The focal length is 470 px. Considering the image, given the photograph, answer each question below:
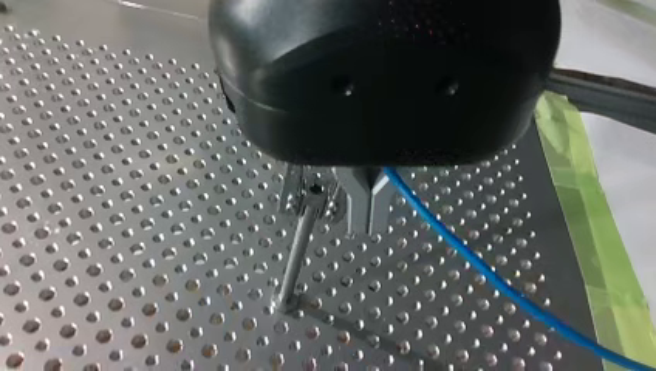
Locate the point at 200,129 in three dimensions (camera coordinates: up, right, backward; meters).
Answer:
(0.057, -0.107, -0.379)

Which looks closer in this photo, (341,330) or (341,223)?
(341,330)

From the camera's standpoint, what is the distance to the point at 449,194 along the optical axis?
392mm

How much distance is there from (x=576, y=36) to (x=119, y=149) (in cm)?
54.4

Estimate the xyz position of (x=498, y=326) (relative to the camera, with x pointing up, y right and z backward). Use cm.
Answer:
(-8.8, 11.5, -32.7)

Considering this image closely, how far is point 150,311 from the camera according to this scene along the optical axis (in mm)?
290

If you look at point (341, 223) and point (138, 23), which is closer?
point (341, 223)

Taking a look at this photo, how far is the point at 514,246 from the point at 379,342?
0.468ft

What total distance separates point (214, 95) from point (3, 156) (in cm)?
16.1

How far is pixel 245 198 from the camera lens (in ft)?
1.144

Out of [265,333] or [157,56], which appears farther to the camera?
[157,56]

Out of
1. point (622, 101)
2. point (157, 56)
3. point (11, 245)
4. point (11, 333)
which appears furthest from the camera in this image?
point (622, 101)

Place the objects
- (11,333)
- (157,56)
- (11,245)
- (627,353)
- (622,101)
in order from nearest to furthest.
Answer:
(11,333)
(11,245)
(627,353)
(157,56)
(622,101)

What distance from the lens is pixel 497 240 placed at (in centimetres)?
37.4

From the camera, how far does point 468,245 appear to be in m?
0.363

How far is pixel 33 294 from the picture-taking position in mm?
279

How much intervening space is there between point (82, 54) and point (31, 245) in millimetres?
188

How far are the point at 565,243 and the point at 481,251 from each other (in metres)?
0.077

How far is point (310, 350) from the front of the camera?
29.2cm

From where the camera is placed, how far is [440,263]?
35.1 centimetres

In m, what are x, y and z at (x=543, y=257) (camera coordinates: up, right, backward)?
(-0.045, 0.165, -0.371)

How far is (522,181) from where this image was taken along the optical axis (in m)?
0.416

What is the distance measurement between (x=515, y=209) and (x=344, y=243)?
156 millimetres
